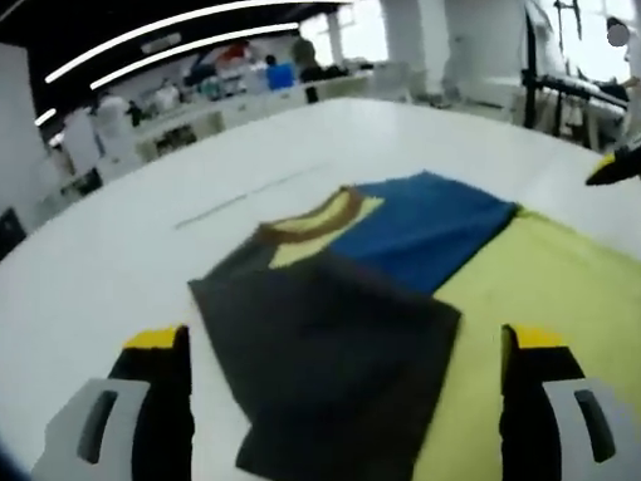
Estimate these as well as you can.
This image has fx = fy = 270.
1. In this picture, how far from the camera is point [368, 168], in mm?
391 mm.
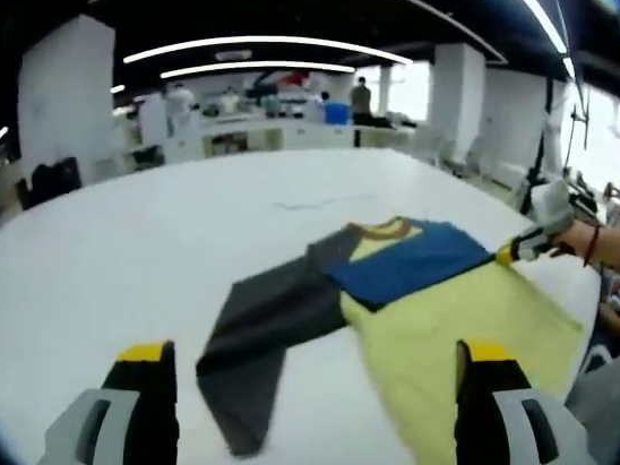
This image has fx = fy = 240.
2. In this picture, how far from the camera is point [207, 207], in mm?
509 mm.
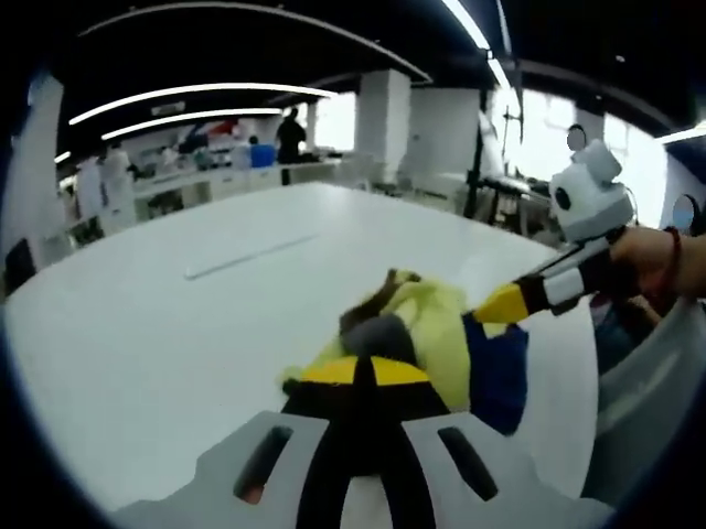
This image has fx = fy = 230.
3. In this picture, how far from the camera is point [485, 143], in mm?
744 mm.
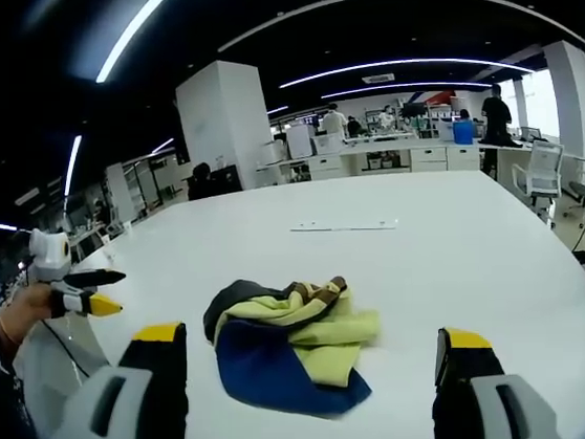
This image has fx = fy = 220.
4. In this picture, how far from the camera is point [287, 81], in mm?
4450 mm.
